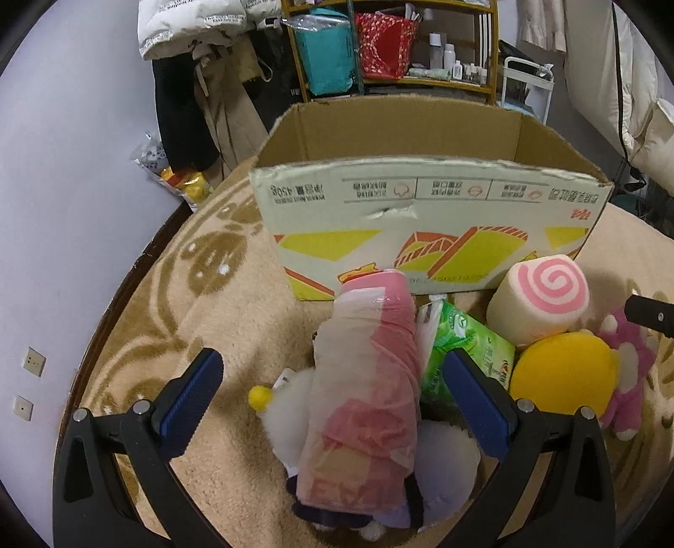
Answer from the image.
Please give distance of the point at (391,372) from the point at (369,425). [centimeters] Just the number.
2.7

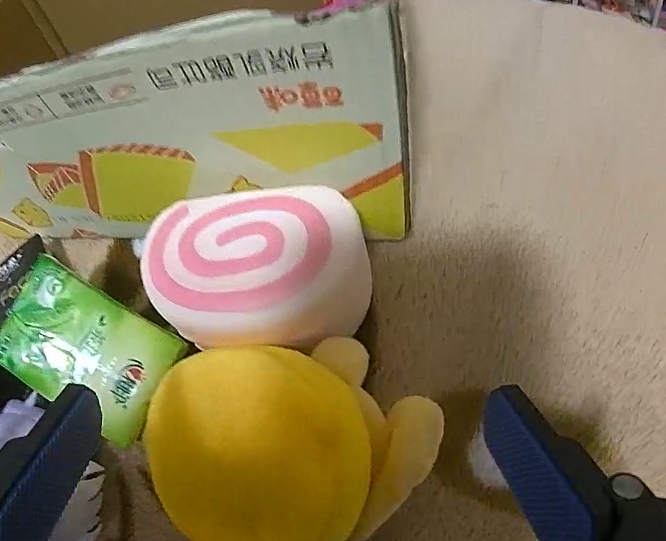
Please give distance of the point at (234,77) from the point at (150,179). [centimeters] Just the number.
6.9

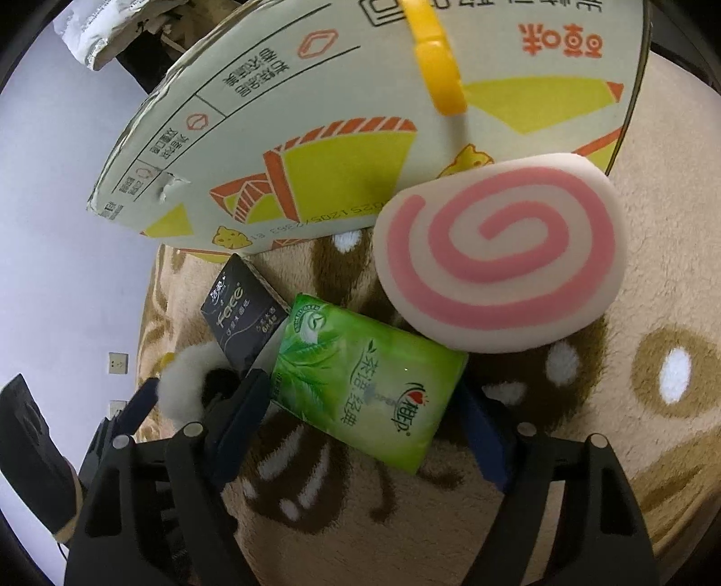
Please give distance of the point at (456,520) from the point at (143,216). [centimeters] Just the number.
20.1

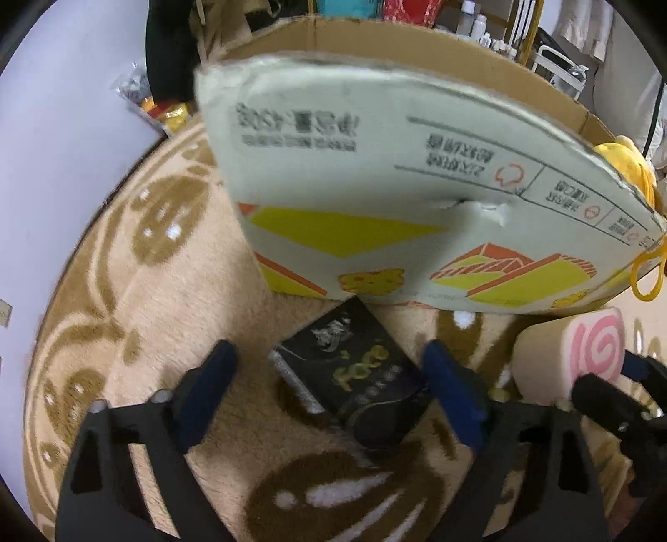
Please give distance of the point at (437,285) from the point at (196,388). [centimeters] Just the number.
10.3

